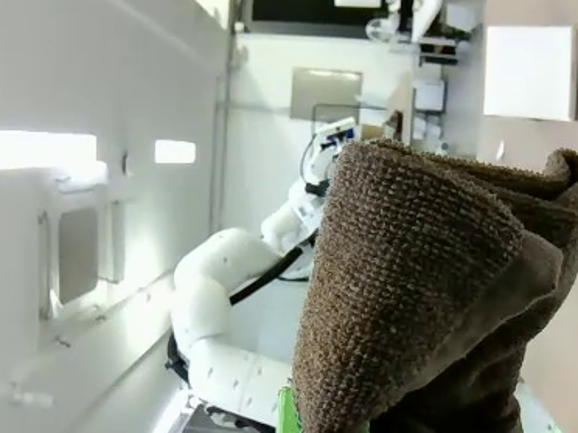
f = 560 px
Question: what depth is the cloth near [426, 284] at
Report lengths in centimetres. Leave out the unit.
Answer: 12.1

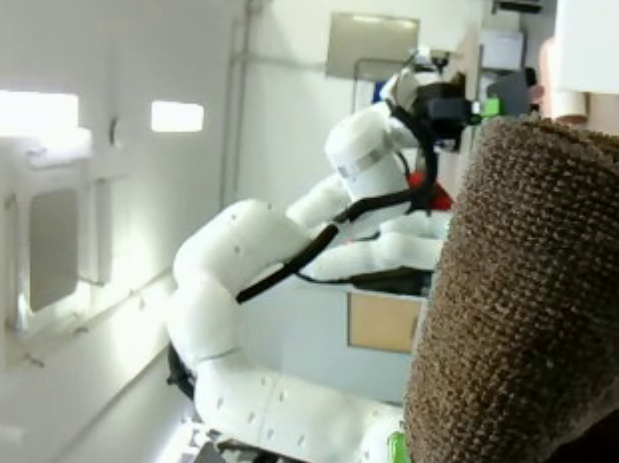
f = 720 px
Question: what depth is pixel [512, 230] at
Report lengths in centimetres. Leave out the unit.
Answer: 12.1

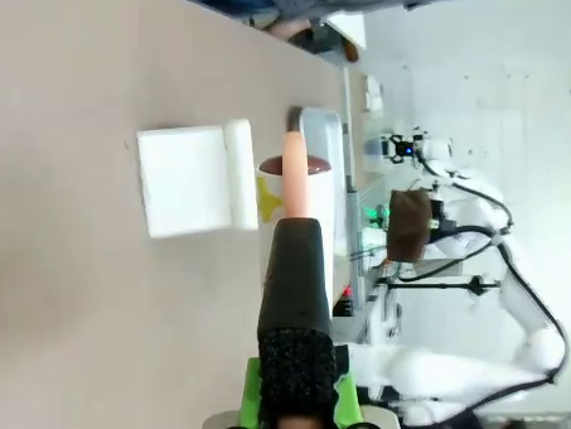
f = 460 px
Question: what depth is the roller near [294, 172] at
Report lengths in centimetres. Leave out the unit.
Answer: 21.0

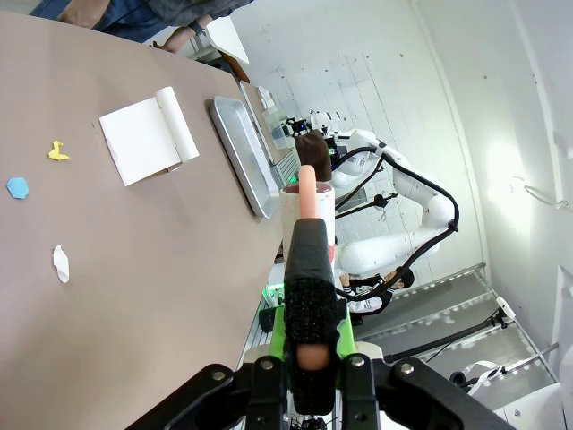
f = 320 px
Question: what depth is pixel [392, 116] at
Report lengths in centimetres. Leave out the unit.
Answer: 350.0

